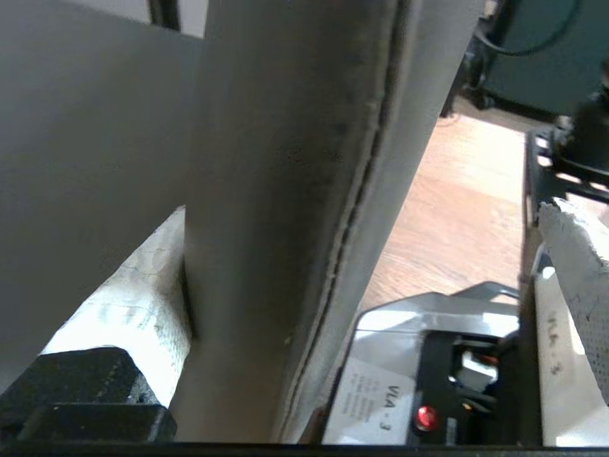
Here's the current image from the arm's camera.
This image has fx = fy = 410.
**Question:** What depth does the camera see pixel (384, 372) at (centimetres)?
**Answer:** approx. 53.6 centimetres

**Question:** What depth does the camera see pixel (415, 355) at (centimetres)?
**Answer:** approx. 55.5 centimetres

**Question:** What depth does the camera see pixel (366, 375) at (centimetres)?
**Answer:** approx. 53.3 centimetres

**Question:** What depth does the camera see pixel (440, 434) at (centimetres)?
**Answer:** approx. 49.7 centimetres

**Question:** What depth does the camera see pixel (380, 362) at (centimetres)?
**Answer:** approx. 54.7 centimetres

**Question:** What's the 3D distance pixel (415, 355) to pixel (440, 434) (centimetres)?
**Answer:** approx. 10.2 centimetres

